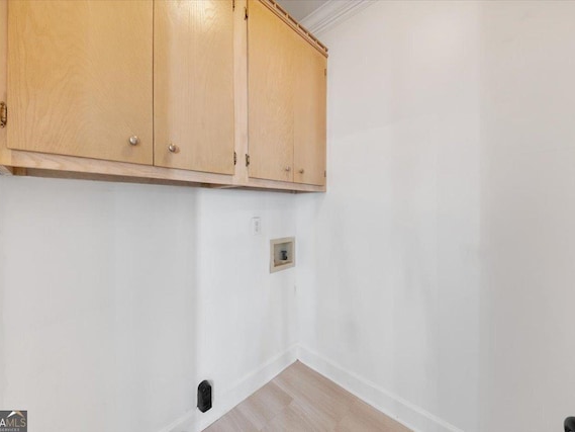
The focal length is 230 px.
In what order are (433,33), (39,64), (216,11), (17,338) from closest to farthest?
(39,64)
(17,338)
(216,11)
(433,33)

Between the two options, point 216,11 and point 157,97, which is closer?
point 157,97

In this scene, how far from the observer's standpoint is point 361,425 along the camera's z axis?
1.25m

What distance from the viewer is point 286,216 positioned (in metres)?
1.73

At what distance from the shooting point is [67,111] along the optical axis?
2.09 ft

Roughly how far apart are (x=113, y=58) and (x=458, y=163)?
140 centimetres

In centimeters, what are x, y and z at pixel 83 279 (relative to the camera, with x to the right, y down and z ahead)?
(-78, 24, 89)

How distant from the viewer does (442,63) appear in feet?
3.72

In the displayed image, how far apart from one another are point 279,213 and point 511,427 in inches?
59.1

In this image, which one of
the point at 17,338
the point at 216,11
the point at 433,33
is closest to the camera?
the point at 17,338

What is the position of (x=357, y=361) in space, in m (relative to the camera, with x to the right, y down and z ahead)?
(0.44, 0.91, 1.46)

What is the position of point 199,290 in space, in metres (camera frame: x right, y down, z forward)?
(-0.47, 0.40, 1.24)

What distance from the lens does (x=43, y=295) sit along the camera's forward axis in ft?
2.65

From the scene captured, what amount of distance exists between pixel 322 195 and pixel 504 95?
1.00 m

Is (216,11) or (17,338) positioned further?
(216,11)

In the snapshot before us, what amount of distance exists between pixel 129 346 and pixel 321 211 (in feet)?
4.18

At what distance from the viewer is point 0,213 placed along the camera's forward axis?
0.71 meters

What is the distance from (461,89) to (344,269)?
3.68 ft

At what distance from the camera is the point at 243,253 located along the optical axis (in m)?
1.44

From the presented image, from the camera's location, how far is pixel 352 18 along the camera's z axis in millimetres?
1452

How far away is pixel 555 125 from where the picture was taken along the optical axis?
872 mm

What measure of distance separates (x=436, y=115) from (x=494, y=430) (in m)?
1.42

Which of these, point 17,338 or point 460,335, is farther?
point 460,335
